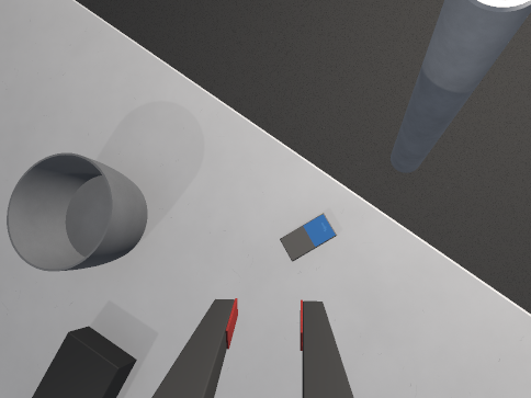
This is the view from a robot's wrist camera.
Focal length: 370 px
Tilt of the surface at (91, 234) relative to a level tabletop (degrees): 0 deg
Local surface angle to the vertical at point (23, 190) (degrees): 1 deg
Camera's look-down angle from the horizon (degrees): 74 deg
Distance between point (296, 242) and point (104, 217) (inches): 8.6 inches
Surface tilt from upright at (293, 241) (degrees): 90 deg
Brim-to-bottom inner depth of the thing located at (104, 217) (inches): 2.5 inches
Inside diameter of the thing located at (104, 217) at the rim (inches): 4.3 inches
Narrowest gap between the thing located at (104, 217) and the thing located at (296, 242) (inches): 5.8 inches
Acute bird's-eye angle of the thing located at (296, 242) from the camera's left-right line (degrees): 29 deg
